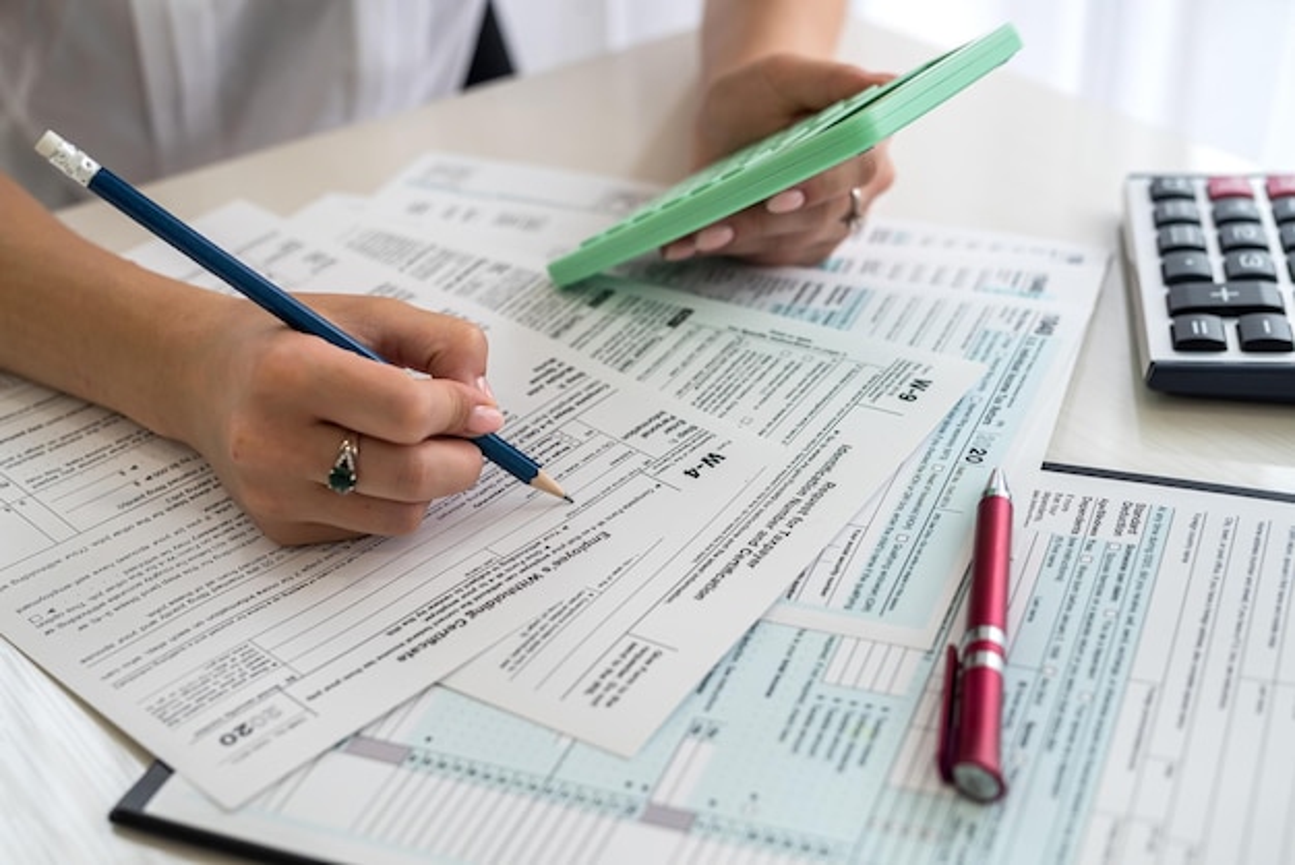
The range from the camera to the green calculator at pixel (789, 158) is 725 mm.
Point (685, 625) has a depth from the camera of 620 mm.
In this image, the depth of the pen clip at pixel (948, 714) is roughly 580 mm.
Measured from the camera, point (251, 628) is 630 mm away.
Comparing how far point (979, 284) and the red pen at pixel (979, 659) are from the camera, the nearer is the red pen at pixel (979, 659).
